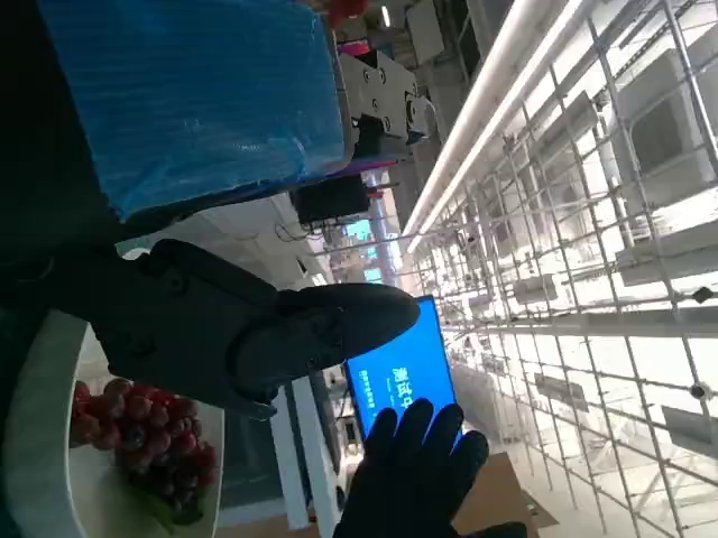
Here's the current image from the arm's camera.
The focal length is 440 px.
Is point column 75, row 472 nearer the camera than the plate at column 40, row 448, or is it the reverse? plate at column 40, row 448
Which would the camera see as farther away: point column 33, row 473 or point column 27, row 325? point column 27, row 325
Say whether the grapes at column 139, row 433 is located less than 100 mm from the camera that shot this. no
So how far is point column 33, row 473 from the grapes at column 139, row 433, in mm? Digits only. 92
